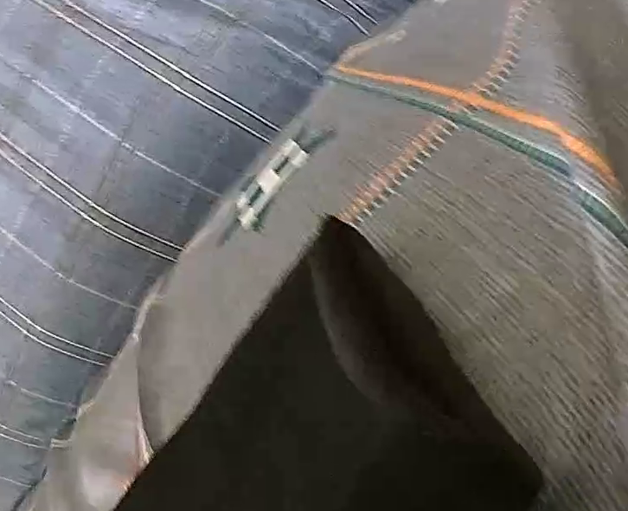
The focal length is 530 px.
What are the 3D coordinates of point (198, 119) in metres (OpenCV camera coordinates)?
(-0.110, -0.134, 0.494)

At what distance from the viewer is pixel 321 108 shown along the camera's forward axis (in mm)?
353

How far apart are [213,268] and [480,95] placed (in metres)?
0.192

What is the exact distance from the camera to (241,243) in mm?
309

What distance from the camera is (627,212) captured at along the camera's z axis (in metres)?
0.111

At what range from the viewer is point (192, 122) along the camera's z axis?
495 mm

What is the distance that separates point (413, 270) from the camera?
170 millimetres

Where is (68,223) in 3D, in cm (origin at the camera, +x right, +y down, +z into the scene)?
(-25.6, -4.7, 52.3)

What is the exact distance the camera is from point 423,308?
0.156 meters

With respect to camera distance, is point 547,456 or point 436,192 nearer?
point 547,456

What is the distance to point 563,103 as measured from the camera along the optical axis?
0.486 feet

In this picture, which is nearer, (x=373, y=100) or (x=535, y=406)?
(x=535, y=406)

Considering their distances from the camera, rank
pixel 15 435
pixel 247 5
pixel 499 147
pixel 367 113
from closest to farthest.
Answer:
pixel 499 147 → pixel 367 113 → pixel 247 5 → pixel 15 435

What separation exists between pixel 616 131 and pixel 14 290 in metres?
0.590

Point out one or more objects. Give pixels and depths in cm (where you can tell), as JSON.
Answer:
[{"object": "black pants", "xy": [333, 436]}, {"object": "blue checked pillow", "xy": [91, 158], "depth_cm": 50.7}]

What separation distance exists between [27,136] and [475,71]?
47.4cm

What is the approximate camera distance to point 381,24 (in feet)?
1.357

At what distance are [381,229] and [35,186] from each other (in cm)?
45.9
